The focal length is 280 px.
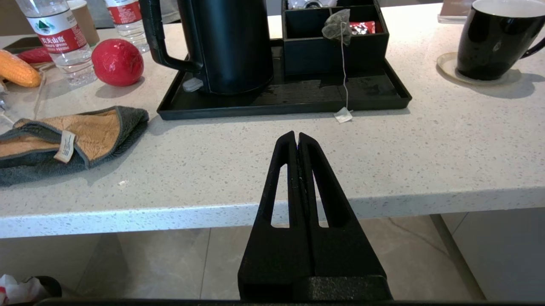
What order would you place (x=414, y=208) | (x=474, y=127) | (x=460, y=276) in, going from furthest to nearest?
1. (x=460, y=276)
2. (x=474, y=127)
3. (x=414, y=208)

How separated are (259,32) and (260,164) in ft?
0.689

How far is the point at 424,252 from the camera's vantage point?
43.48 inches

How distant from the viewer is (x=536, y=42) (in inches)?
19.65

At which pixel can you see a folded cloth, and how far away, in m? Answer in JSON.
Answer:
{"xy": [72, 140], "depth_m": 0.326}

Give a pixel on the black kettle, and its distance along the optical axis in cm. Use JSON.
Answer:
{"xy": [231, 42], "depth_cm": 38.9}

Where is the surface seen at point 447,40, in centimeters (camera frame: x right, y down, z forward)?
(34.1, -22.7, 52.9)

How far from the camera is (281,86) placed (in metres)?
0.451

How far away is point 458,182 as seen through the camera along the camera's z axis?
0.288 metres

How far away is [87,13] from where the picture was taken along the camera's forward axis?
589 millimetres

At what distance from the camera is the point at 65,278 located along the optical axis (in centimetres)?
114.4

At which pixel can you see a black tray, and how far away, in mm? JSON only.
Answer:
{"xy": [383, 95], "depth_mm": 408}

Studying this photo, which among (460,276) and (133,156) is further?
(460,276)

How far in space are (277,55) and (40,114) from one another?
1.369 ft

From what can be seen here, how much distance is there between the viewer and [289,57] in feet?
1.482

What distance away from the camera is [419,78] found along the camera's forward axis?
1.439ft

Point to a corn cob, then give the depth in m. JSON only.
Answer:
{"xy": [17, 69], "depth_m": 0.496}

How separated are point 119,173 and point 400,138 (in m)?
0.349

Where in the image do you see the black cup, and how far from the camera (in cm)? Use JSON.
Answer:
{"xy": [494, 41], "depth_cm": 37.6}

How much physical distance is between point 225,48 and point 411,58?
1.077 ft

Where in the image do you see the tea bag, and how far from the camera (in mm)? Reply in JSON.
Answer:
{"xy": [337, 26], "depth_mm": 413}

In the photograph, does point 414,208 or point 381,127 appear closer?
point 414,208

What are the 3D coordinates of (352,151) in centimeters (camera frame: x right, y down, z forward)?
(9.7, -0.6, 33.2)
